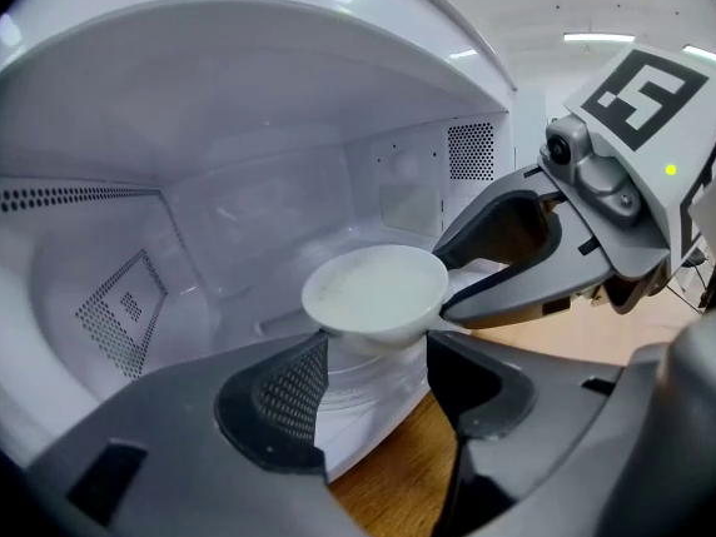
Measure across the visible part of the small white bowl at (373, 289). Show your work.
Real span: about 8.3 cm
Edge pixels: (307, 314), (449, 285)
Span in the image = sqrt((449 - 307)^2 + (314 - 285)^2) = 145 px
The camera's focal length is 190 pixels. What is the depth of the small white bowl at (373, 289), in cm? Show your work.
Depth = focal length * real span / span in the image = 190 * 8.3 / 145 = 10.9 cm
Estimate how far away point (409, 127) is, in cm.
20.6
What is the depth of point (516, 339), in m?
0.166
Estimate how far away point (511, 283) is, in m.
0.085
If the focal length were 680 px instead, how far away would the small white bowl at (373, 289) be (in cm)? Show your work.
Depth = focal length * real span / span in the image = 680 * 8.3 / 145 = 38.9 cm
